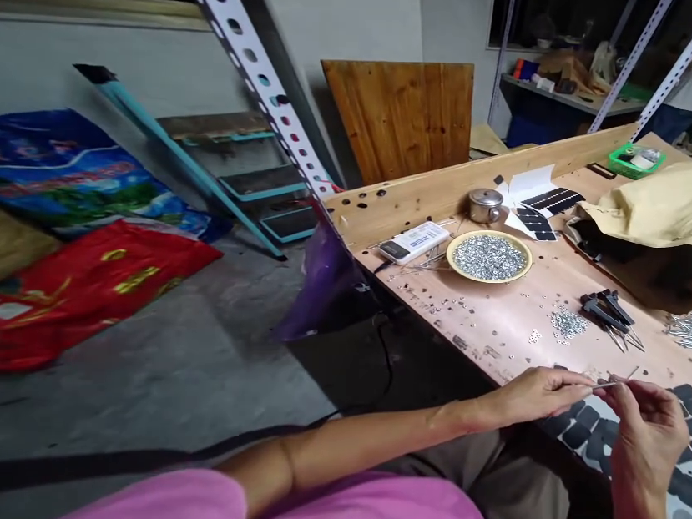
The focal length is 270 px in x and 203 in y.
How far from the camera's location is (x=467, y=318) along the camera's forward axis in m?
0.462

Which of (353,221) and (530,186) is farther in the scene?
(530,186)

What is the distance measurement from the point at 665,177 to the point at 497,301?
2.230 ft

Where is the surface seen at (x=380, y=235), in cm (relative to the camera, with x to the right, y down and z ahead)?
(6.1, -6.8, 62.5)

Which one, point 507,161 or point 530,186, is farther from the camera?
point 530,186

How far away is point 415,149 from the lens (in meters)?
1.365

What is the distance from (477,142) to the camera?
1.597m

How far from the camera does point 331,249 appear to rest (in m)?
0.637

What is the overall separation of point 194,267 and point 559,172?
159.1 centimetres

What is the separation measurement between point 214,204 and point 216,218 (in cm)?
9.5

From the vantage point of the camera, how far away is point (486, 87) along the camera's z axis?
161.7cm

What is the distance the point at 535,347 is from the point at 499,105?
2210 mm

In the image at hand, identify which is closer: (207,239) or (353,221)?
(353,221)

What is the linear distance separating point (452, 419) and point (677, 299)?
58.1cm

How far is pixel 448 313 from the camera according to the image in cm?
48.0

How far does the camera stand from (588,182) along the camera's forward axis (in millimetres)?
677

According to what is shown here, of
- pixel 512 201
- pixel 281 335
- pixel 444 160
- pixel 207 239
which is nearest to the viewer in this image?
pixel 512 201

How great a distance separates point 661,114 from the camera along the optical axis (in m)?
0.965

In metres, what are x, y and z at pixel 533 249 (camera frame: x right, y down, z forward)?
(0.389, -0.032, 0.526)

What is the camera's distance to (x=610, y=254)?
1.456 ft

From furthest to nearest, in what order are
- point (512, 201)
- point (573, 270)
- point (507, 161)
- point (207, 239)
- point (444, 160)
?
point (207, 239) > point (444, 160) > point (512, 201) > point (507, 161) > point (573, 270)

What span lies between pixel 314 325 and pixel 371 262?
442 millimetres

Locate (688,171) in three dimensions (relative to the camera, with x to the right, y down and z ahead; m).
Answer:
(0.882, -0.349, 0.416)
